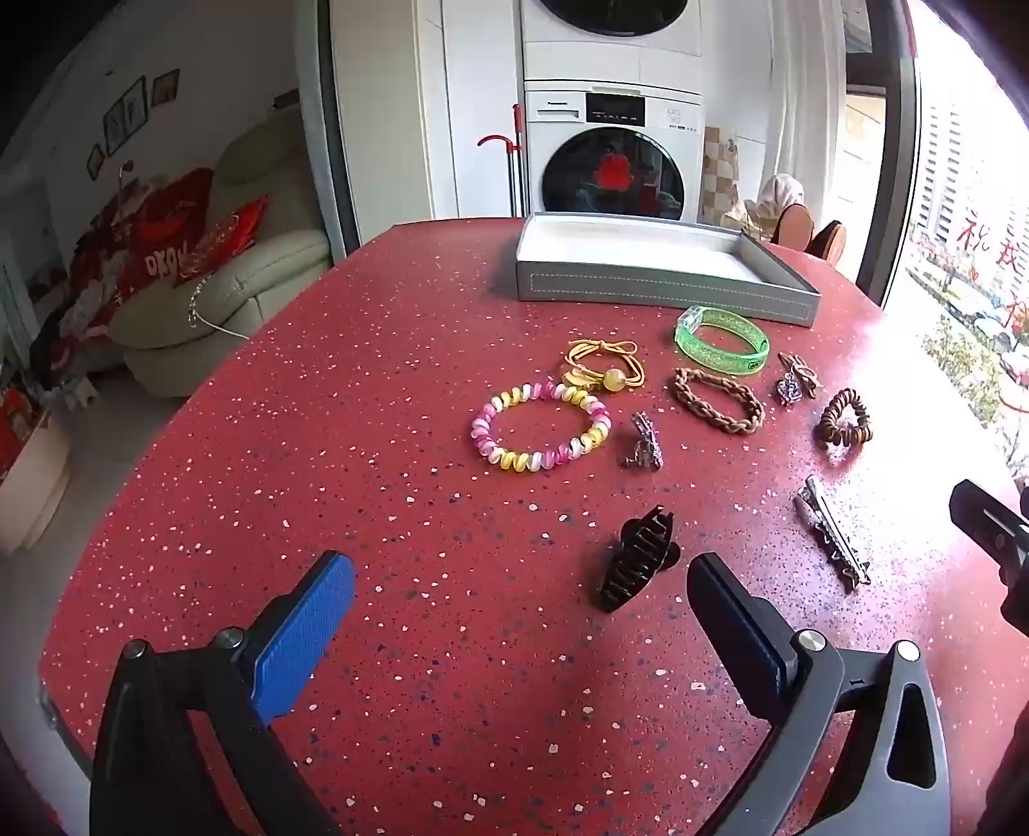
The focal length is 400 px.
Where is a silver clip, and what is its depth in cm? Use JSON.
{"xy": [812, 503], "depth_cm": 15.4}
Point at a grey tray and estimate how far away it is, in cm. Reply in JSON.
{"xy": [623, 256], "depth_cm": 40.1}
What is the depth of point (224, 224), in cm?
102.9
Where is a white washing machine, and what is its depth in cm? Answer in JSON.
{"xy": [609, 149], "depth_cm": 102.7}
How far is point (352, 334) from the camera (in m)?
0.307
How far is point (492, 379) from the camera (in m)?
0.244
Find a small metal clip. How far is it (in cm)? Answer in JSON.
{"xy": [648, 451], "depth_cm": 18.5}
